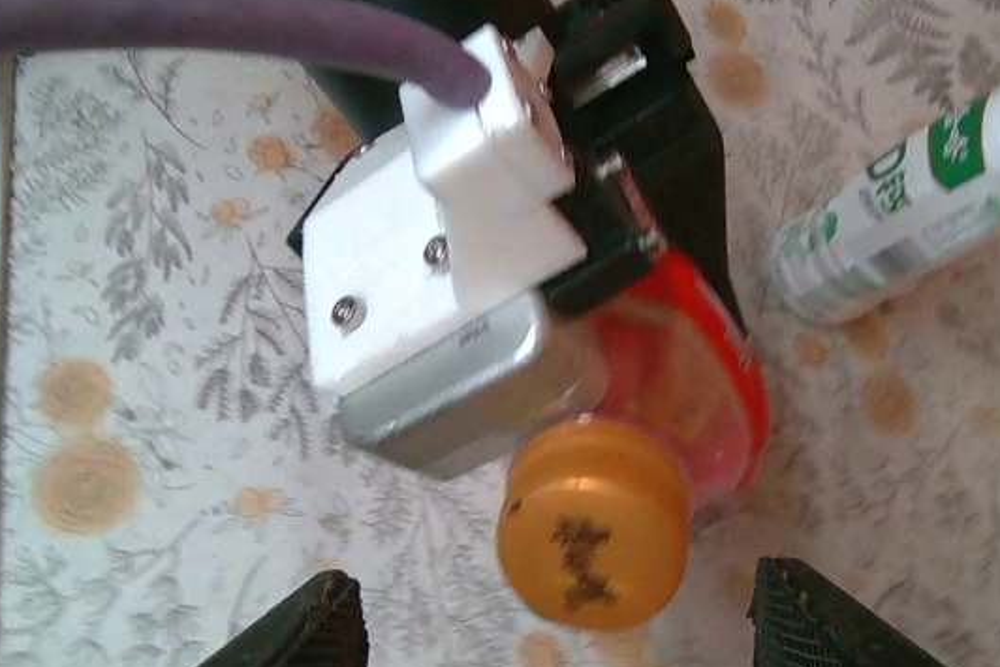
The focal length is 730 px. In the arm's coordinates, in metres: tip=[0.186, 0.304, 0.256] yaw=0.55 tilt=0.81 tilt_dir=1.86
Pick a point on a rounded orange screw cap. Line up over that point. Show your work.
Rounded orange screw cap: pixel (591, 545)
Spot straight below the gripper: (532, 597)
Offset right in the picture ≈ 0.007 m
Offset up in the picture ≈ 0.007 m
Picture right, in the arm's axes = (cos(yaw), sin(yaw)) = (cos(0.55), sin(0.55)) = (0.853, 0.523)
Picture up, in the arm's axes = (-sin(yaw), cos(yaw)) = (-0.523, 0.853)
Move = offset right × picture right + offset up × picture up = 0.007 × (0.853, 0.523) + 0.007 × (-0.523, 0.853) = (0.002, 0.010) m
Goal = tip + move = (0.186, 0.304) + (0.002, 0.010) = (0.188, 0.314) m
Length of the move = √(0.002² + 0.010²) = 0.010 m
Lined up before moving (within 0.02 m)? 0.010 < 0.02, so yes
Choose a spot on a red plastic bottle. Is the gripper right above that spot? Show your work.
Red plastic bottle: pixel (703, 386)
Spot straight below the gripper: (532, 597)
Offset right in the picture ≈ 0.038 m
Offset up in the picture ≈ 0.039 m
Picture right, in the arm's axes = (cos(yaw), sin(yaw)) = (cos(0.55), sin(0.55)) = (0.853, 0.523)
Picture up, in the arm's axes = (-sin(yaw), cos(yaw)) = (-0.523, 0.853)
Move = offset right × picture right + offset up × picture up = 0.038 × (0.853, 0.523) + 0.039 × (-0.523, 0.853) = (0.012, 0.053) m
Goal = tip + move = (0.186, 0.304) + (0.012, 0.053) = (0.198, 0.357) m
Length of the move = √(0.012² + 0.053²) = 0.054 m
Lined up (within 0.02 m)? 0.054 ≥ 0.02, so no
